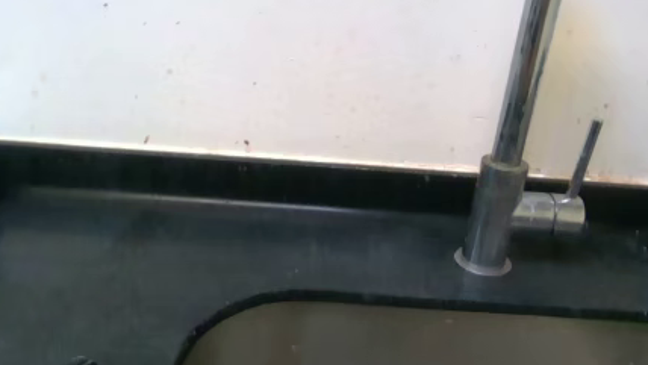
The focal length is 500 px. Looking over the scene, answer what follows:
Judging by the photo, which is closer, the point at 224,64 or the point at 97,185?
the point at 224,64

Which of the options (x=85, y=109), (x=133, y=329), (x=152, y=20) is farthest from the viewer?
(x=85, y=109)

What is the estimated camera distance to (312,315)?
13.57 inches

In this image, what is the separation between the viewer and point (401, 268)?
39.8 centimetres

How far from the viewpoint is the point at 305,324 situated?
336 mm

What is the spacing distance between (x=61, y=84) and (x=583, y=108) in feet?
1.610

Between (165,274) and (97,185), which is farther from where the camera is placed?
(97,185)

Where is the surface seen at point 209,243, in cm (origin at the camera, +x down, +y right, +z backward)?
(5.3, -9.8, -42.9)

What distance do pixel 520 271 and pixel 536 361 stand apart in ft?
0.248

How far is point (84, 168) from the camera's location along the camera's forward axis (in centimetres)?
49.4

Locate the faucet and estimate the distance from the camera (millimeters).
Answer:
(524, 97), 360 millimeters

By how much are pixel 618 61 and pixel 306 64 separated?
11.14 inches

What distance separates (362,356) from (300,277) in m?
0.081

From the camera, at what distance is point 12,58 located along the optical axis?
18.54 inches

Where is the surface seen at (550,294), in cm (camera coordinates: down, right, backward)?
(8.8, 17.8, -37.6)

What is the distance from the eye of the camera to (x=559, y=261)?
0.424 m

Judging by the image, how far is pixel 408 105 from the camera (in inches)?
18.33

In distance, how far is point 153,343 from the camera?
0.318 m
